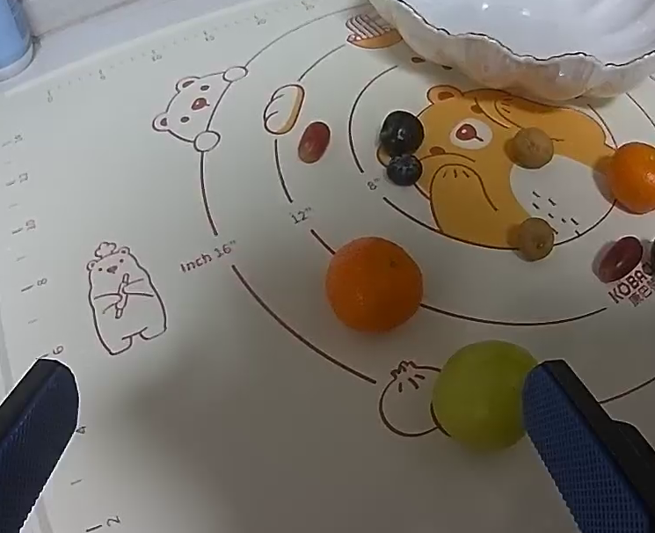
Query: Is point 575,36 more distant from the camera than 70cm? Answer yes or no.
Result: no
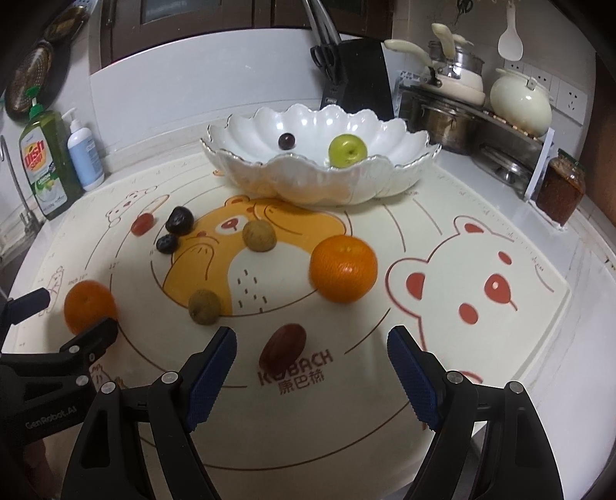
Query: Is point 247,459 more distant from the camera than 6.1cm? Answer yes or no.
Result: yes
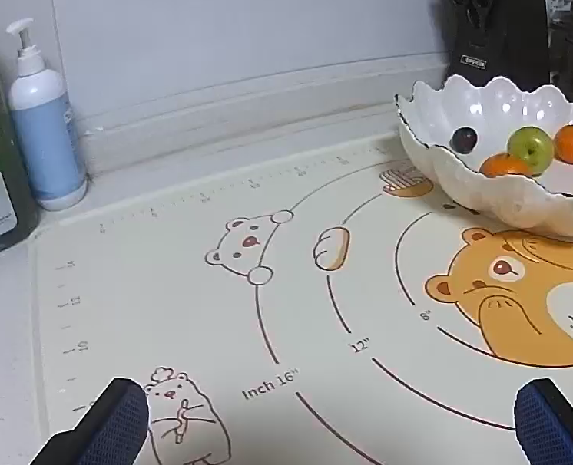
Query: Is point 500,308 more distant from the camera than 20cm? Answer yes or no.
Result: yes
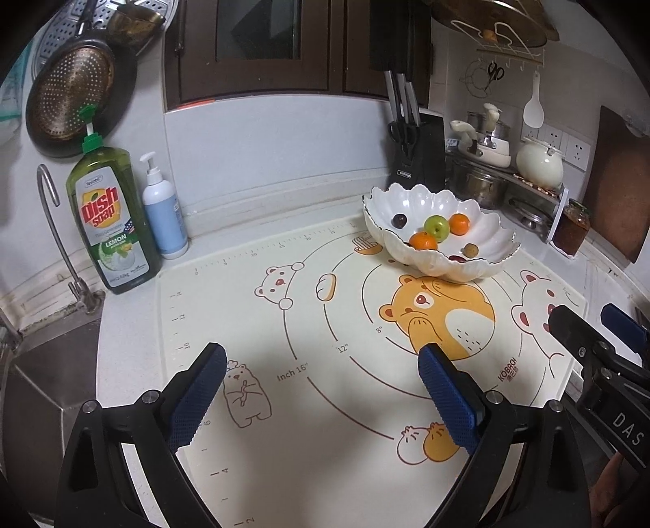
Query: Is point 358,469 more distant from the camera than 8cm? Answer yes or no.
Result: yes
